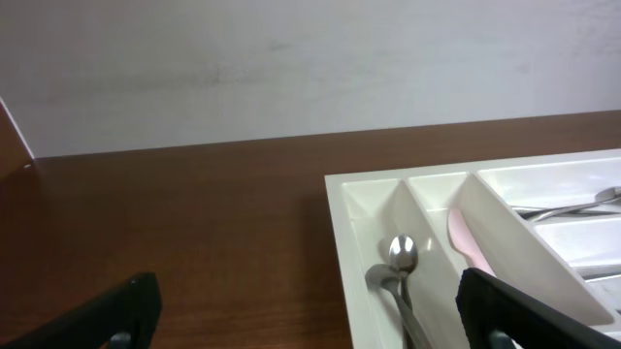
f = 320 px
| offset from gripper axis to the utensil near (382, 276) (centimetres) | 6.8 to the right / 14.8 down |
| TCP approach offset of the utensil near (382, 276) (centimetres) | 15.8 |
